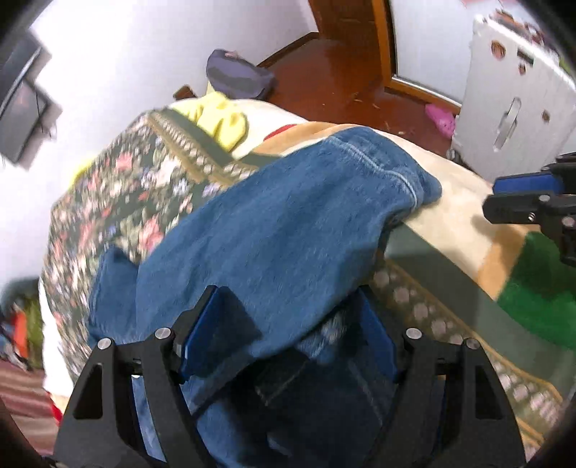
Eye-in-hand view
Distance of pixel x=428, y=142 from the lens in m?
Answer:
0.762 m
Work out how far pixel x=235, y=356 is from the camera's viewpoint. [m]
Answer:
0.102 m
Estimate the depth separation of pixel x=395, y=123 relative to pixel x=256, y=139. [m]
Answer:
0.516 m
